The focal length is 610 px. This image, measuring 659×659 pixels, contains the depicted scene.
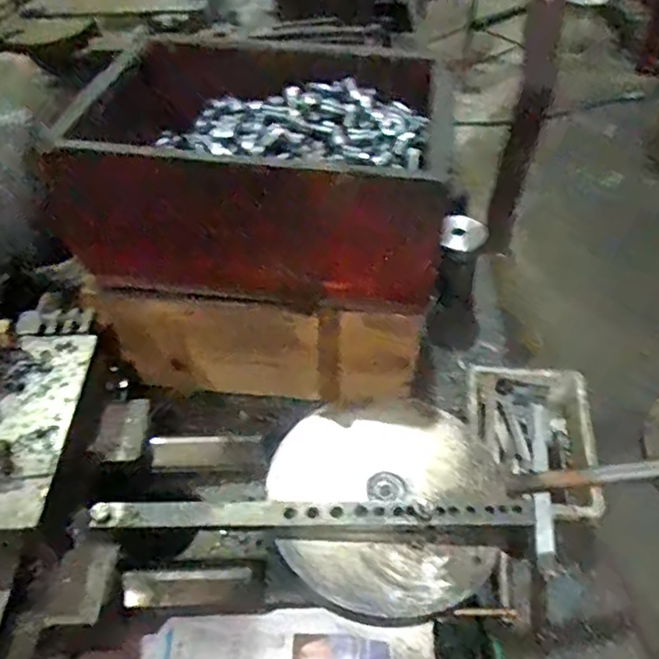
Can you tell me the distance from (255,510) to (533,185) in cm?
137.6

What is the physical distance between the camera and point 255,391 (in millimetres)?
721

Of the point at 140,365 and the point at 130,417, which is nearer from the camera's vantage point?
the point at 130,417

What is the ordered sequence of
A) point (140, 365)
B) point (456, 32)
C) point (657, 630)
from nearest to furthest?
1. point (140, 365)
2. point (456, 32)
3. point (657, 630)

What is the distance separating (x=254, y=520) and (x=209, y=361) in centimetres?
27.9

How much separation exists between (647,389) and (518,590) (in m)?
1.242

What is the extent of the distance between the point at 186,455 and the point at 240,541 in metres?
0.093

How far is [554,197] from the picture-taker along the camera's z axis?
158.3 cm

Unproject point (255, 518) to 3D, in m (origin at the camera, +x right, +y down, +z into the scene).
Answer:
(-0.056, 0.145, 0.465)

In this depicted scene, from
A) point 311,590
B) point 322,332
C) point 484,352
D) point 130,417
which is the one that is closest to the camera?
point 311,590

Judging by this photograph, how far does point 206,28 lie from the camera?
1.223 meters

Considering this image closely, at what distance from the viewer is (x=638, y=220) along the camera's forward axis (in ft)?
5.097

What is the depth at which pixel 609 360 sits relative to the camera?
64.00 inches

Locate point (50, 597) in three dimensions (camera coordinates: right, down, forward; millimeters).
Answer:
(-197, 189, 429)

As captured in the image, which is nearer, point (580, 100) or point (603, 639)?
point (603, 639)

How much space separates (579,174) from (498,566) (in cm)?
132.5

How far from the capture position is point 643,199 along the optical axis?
1532 mm

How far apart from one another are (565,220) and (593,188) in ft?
0.369

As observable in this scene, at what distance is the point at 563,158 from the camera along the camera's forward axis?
63.15 inches

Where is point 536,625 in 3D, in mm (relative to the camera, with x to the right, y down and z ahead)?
(188, 270, 552)

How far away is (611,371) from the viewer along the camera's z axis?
1639 mm

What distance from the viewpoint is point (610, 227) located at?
156.2 cm

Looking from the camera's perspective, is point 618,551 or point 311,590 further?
point 618,551
